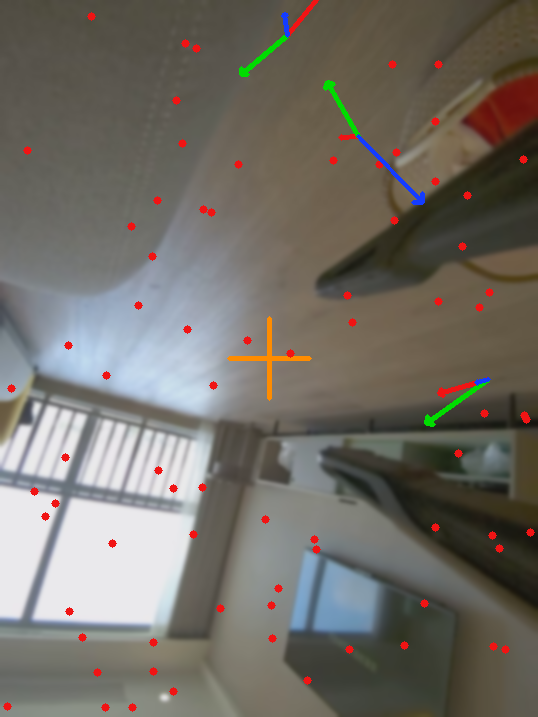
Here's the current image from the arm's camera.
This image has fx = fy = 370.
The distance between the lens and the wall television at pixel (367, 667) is 1.8 m.
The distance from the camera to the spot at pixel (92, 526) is 3.2 m.
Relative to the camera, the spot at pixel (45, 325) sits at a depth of 1.7 m.
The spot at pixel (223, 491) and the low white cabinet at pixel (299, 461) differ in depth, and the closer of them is the low white cabinet at pixel (299, 461).
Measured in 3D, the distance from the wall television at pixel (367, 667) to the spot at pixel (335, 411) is 1.3 m.
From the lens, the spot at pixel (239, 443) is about 3.3 m away.
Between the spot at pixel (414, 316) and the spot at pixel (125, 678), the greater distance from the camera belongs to the spot at pixel (125, 678).
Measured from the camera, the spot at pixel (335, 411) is 2.3 m away.
